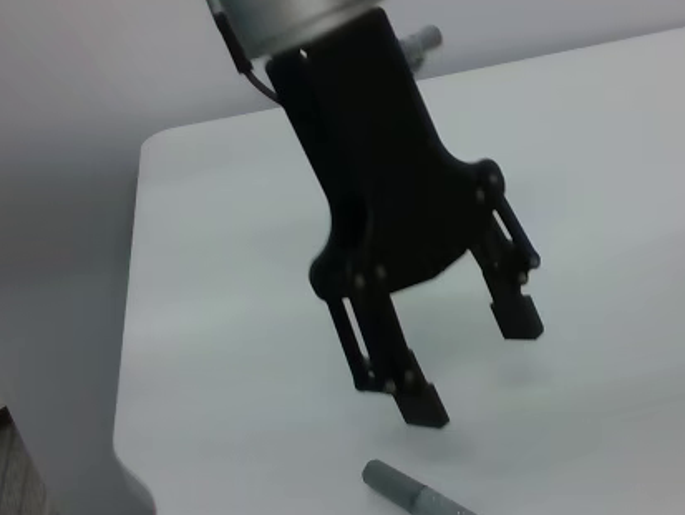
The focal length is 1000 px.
Input: The spot at (463, 77) closer than 40 cm to the lens? Return a boolean.
Output: False
Input: How much distance separates the camera from the spot at (490, 377) in centimeters? No need to be exact.
Output: 52
Input: Which of the spot at (483, 93) and the spot at (50, 505) is at the front, depth-wise?
Output: spot at (483, 93)
Input: distance from camera to the spot at (528, 127) in centimeters? No need to be exact.
Output: 76
Input: I'd like the distance from the camera to the spot at (349, 482). Answer in centimeters. No need to be exact.
Output: 47
